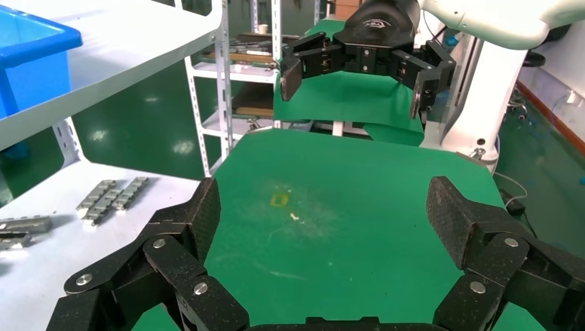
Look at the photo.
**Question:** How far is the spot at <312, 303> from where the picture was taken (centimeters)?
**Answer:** 45.3

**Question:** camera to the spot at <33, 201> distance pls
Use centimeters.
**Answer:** 80.1

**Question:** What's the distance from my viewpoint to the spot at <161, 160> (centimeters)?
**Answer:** 232.0

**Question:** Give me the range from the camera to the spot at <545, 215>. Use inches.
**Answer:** 83.6

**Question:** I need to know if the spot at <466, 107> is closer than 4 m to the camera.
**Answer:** yes

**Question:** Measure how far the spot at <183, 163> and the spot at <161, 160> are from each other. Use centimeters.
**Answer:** 16.5

